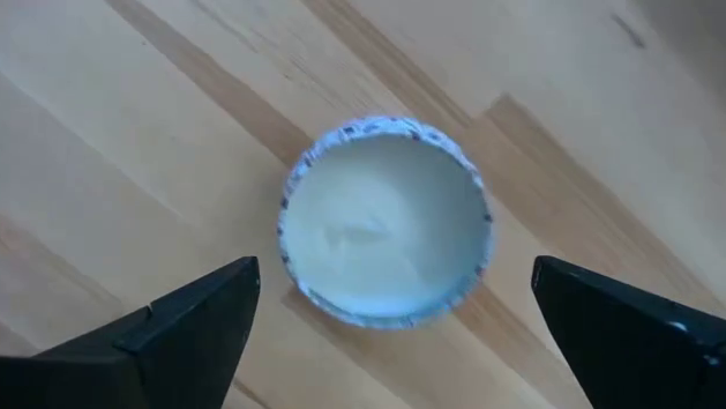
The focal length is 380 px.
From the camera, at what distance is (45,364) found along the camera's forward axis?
0.141ft

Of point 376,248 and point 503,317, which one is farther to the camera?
point 503,317

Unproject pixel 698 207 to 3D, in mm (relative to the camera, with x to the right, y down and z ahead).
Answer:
(122, 1, 132)

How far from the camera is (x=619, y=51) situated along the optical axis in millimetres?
119

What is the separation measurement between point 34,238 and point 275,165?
10.2 cm

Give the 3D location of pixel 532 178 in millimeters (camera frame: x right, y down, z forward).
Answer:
(61, -9, 132)

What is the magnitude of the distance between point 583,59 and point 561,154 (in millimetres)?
31

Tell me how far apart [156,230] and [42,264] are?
0.168 feet

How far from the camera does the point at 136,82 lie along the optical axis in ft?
0.420

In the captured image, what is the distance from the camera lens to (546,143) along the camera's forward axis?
0.421 ft

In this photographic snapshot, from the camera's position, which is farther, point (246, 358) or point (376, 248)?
point (246, 358)

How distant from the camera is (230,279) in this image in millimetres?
88

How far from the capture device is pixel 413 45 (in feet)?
0.398

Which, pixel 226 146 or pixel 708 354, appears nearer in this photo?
pixel 708 354

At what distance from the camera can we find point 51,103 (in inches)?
5.16

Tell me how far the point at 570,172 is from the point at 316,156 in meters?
0.092

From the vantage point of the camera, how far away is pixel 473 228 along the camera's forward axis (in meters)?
0.106

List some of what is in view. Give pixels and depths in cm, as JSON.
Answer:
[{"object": "small blue-rimmed candle cup", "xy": [384, 218], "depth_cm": 11.2}]
